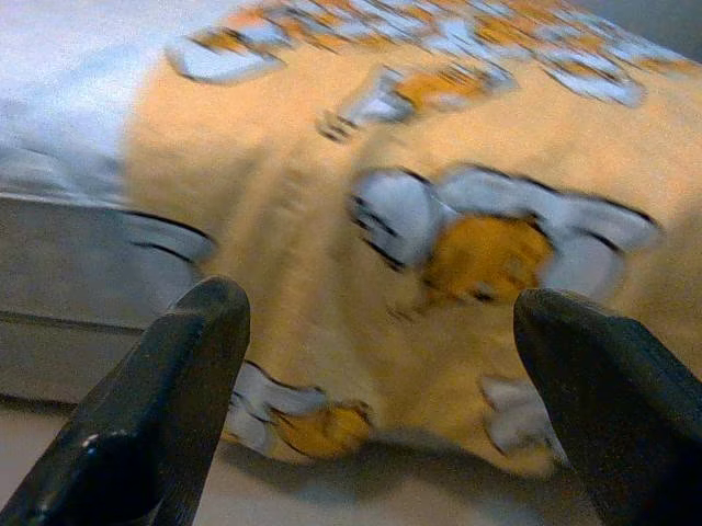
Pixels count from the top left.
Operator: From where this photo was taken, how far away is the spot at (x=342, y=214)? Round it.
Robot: I'd say 46 cm.
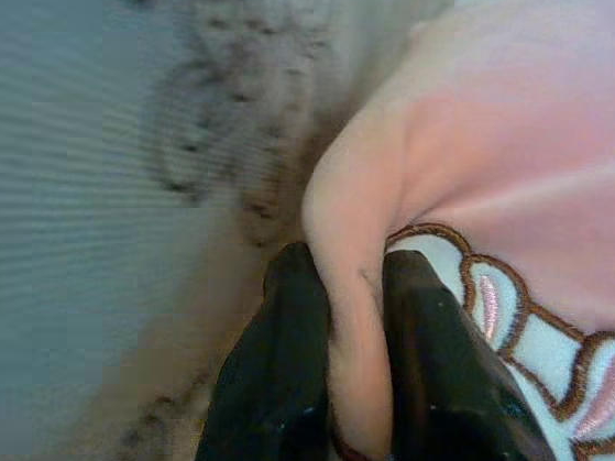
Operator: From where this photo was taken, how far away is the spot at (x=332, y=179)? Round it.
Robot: I'd say 9 cm.
